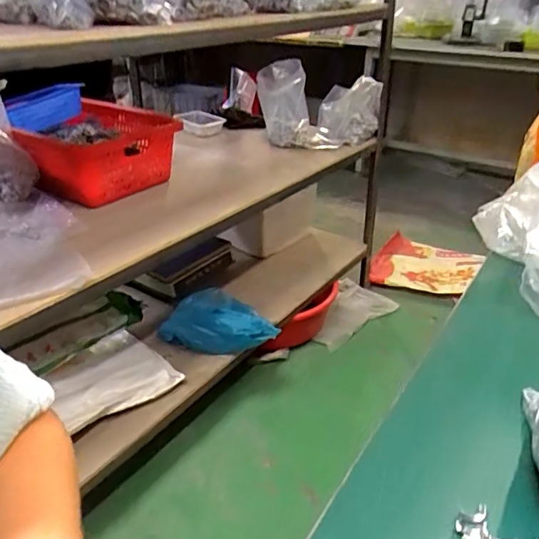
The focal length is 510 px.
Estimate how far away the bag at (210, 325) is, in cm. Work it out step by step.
Edges: (175, 307), (274, 339)
Actual span: about 26.9 cm
Apparent span = sqrt((274 - 175)^2 + (339 - 307)^2) = 104 px
Depth = focal length * actual span / apparent span = 510 * 26.9 / 104 = 131.9 cm
